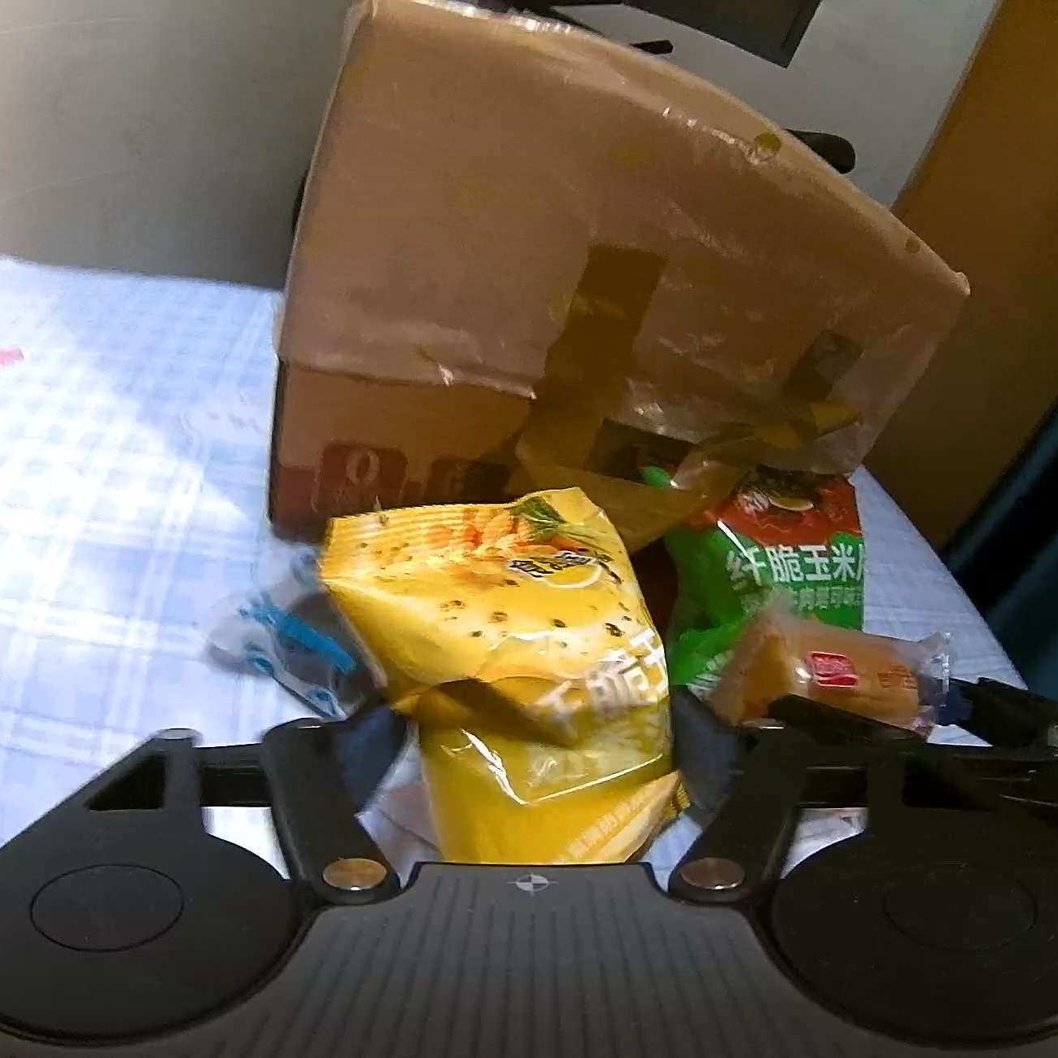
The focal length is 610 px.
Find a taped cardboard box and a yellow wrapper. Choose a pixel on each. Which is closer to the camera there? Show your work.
Taped cardboard box: at (566, 266), depth ≈ 18.7 cm
Yellow wrapper: at (512, 637), depth ≈ 12.0 cm
Comparison: 12.0 < 18.7
Closer to the camera: yellow wrapper
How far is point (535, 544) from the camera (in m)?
0.144
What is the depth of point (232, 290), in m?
0.390
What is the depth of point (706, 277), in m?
0.199
